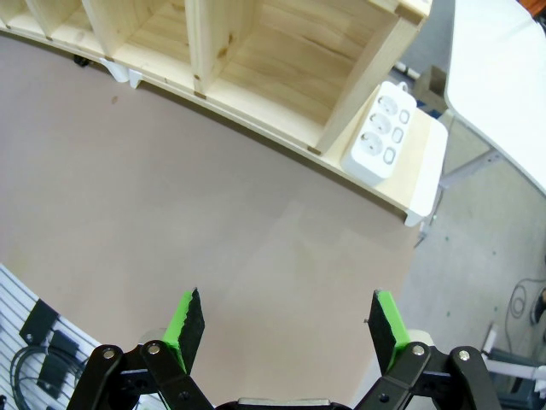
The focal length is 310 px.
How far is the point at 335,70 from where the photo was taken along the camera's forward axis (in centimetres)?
47.3

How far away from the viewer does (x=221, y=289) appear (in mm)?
438

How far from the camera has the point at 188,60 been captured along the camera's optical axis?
1.440 ft

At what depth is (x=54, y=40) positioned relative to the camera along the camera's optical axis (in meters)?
0.423

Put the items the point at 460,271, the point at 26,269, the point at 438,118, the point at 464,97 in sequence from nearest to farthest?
the point at 26,269 < the point at 464,97 < the point at 460,271 < the point at 438,118

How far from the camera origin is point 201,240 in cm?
45.0

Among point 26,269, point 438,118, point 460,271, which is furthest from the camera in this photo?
point 438,118

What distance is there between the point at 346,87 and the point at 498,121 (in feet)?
1.771

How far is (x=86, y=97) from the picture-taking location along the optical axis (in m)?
0.471

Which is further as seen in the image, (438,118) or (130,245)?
(438,118)

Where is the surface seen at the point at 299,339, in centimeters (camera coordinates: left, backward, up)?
(-3.8, -43.9, -19.2)

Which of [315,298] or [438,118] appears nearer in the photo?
[315,298]

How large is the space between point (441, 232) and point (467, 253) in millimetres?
235

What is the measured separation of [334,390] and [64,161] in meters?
0.588

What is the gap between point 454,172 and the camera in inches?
37.47

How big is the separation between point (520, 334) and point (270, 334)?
82.49 inches

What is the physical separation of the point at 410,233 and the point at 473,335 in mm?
1461

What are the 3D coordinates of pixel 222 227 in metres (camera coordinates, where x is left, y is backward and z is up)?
(0.077, -0.460, -0.023)

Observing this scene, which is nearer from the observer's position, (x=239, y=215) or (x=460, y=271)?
(x=239, y=215)

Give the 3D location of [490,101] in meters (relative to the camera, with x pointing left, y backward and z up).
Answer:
(-0.581, -0.647, 0.298)

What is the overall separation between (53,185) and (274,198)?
37.8cm

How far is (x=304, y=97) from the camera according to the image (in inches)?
17.83

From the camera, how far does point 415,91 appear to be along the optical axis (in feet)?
5.389
